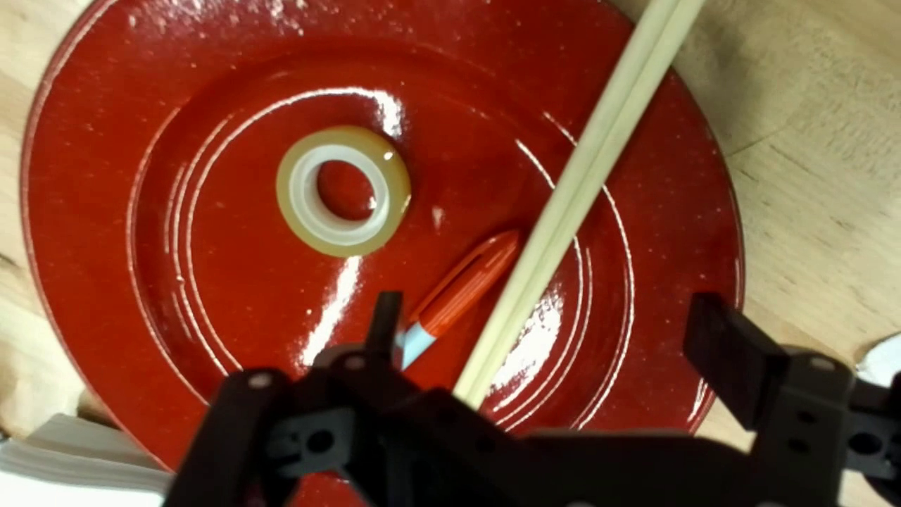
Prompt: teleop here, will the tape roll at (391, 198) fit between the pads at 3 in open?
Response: yes

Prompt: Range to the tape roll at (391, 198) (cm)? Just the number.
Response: 17.9

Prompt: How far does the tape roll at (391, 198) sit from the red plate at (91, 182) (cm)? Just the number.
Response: 11.1

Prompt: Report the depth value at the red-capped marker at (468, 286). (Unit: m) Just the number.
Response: 0.190

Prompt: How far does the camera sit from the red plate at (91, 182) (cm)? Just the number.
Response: 18.9

